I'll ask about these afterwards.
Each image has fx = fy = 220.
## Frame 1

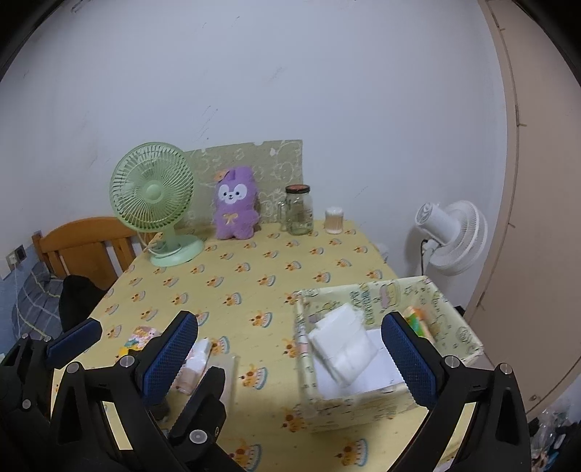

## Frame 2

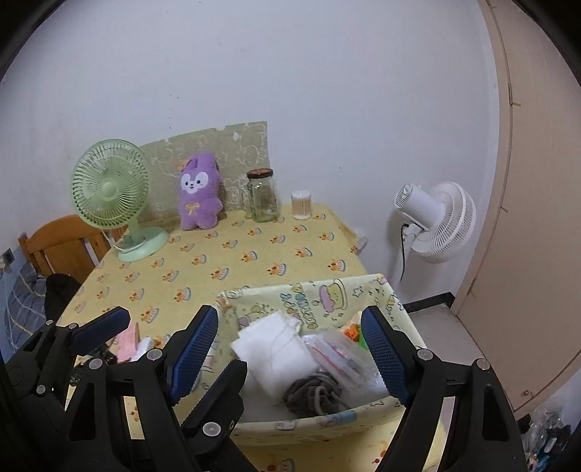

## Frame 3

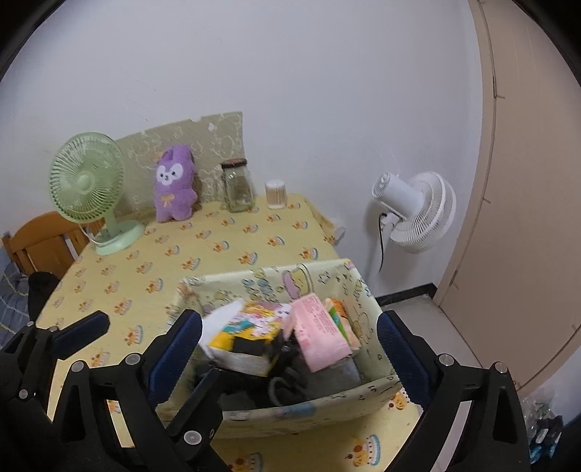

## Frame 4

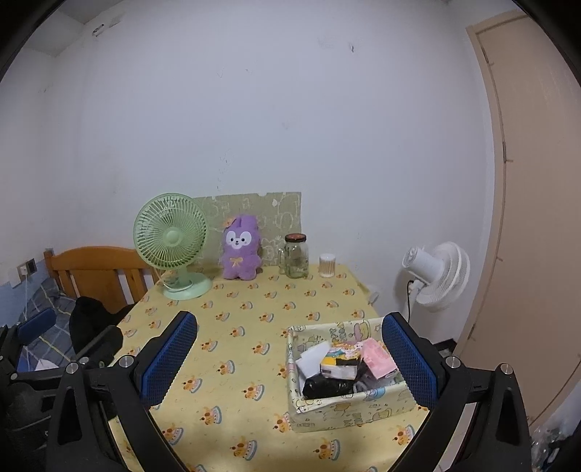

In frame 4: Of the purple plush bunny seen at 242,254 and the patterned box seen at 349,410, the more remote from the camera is the purple plush bunny.
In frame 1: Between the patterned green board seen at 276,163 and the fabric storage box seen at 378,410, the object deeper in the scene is the patterned green board.
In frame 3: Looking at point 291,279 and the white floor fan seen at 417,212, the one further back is the white floor fan seen at 417,212.
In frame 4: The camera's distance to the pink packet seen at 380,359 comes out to 296 millimeters.
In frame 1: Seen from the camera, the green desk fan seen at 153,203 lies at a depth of 431 millimeters.
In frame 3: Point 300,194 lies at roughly 713 millimeters from the camera.
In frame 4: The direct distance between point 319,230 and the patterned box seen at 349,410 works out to 682 millimeters.
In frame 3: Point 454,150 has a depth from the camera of 722 millimeters.
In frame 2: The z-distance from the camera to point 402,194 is 632 millimeters.
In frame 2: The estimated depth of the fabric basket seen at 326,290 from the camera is 251 millimeters.
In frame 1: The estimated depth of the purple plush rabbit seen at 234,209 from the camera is 636 millimeters.
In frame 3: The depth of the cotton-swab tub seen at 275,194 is 599 millimeters.
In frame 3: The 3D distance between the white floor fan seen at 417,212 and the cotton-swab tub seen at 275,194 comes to 442 millimeters.
